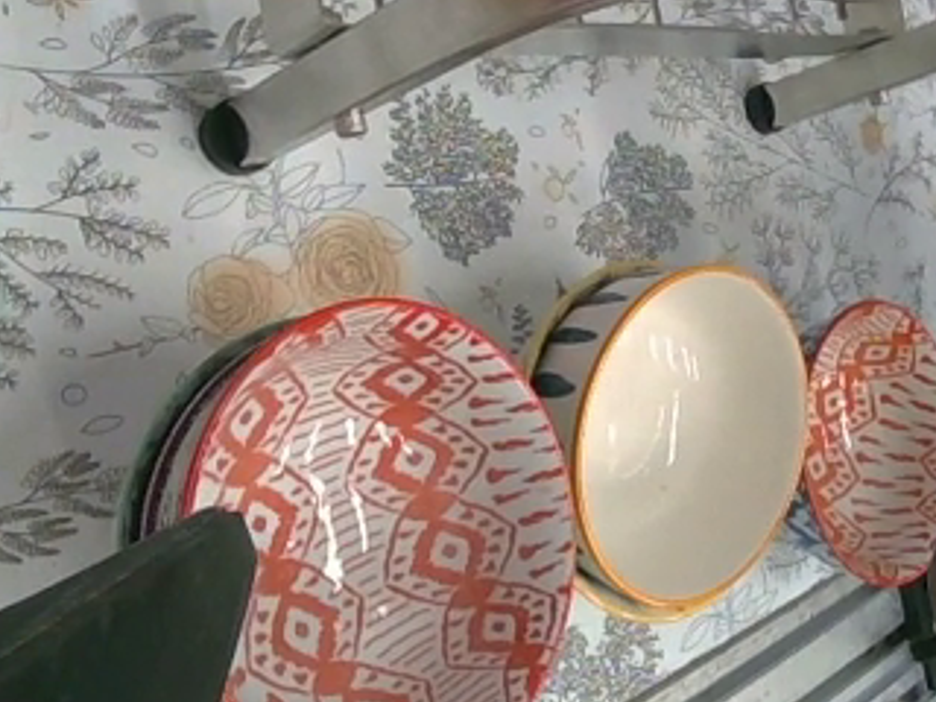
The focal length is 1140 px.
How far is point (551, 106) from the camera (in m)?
0.442
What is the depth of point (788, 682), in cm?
50.4
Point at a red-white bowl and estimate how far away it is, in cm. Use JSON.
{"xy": [881, 478], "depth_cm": 52.2}
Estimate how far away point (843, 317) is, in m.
0.462
